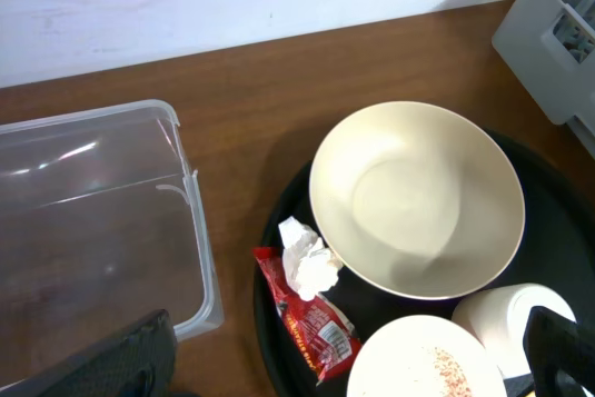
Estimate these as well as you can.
Prompt: When the shallow black tray at 569,259 is dragged toward the photo's centre, which side of it trails, right or left?
Response: Right.

Prompt: If someone accidentally deleted half the image and the part of the shallow black tray at 569,259 survived, which half went, right or left?
Response: Left.

Prompt: Pushing the white cup at 491,313 from its right side in the image, would it travel toward the middle or the edge of the photo?
Response: The middle.

Prompt: Say the white cup at 491,313 is blown rightward. Does it drift toward the middle or the edge of the image?
Response: The edge.

